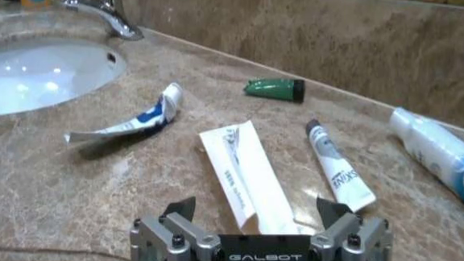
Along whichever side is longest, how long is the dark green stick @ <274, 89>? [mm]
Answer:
99 millimetres
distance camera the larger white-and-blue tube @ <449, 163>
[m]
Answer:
0.272 metres
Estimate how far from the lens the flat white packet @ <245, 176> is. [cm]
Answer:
27.3 centimetres
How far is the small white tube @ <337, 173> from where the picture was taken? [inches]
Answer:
11.1 inches
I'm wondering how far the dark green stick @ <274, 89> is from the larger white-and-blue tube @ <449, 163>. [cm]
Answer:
24.1 centimetres
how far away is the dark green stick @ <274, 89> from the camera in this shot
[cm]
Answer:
43.1 centimetres
